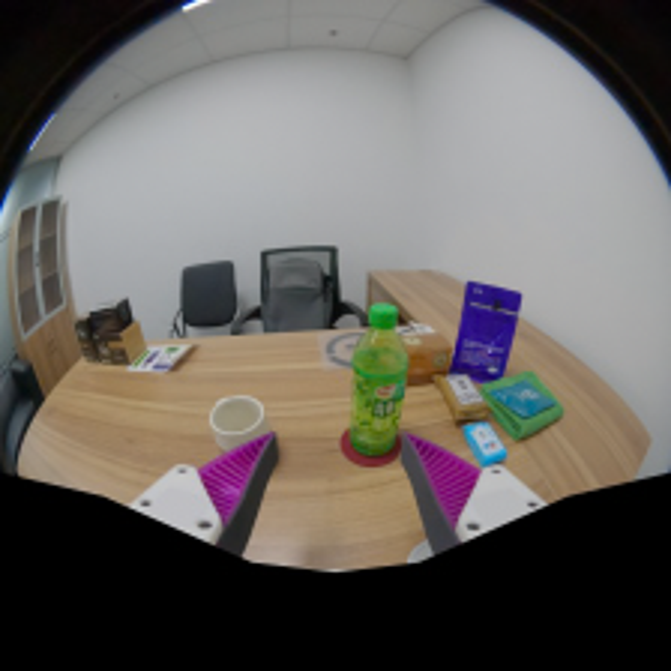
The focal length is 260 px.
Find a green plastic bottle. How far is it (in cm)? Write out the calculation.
Position in the image: (378, 381)
Opposite edges: (354, 379), (405, 381)
Size in the image = √((405 − 354)² + (381 − 379)²) = 51 px
Actual size ≈ 5.8 cm
Depth = focal length × actual size / size in the image = 260 × 5.8 / 51 = 29.6 cm
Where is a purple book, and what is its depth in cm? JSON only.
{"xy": [492, 322], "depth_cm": 44.2}
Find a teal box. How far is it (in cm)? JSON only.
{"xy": [522, 405], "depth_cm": 34.5}
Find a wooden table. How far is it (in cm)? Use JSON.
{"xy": [301, 405], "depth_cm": 43.7}
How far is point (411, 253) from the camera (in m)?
1.725
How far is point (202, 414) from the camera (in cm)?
40.0
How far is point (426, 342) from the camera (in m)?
0.474
